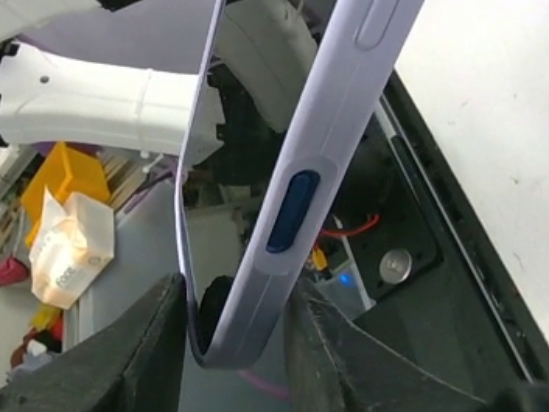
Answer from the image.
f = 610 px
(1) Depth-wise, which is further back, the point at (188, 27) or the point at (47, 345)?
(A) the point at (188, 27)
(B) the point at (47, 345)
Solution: B
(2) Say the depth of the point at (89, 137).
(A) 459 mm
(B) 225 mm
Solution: A
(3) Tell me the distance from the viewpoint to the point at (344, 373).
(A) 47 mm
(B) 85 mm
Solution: B
